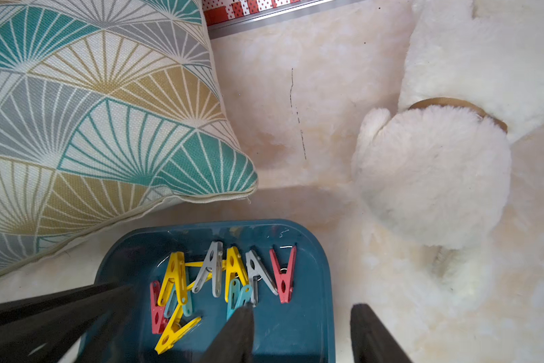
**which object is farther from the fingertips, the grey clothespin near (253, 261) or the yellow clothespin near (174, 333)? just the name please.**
the yellow clothespin

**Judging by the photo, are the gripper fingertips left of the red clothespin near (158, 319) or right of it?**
right

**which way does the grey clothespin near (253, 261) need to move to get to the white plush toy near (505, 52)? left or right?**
right

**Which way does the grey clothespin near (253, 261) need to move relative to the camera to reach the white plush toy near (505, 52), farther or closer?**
closer

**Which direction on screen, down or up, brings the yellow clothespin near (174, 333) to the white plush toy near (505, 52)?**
up

